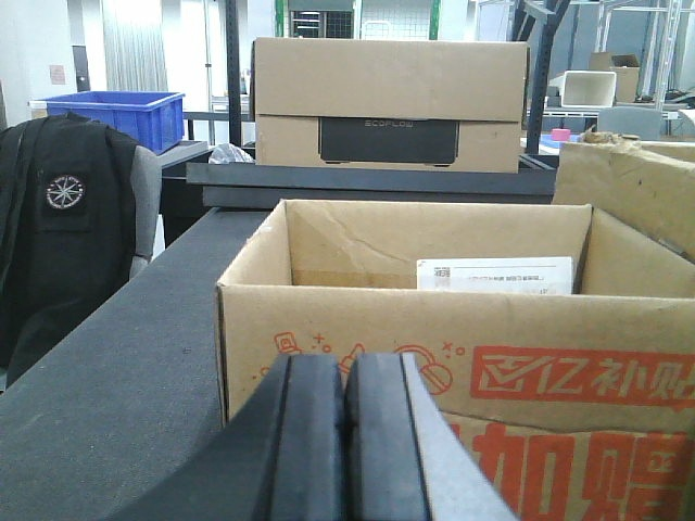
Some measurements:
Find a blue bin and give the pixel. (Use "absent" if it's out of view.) (114,114)
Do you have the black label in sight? Yes.
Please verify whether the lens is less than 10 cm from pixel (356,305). No.
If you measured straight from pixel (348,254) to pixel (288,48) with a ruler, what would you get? About 67.6 cm, straight-line.
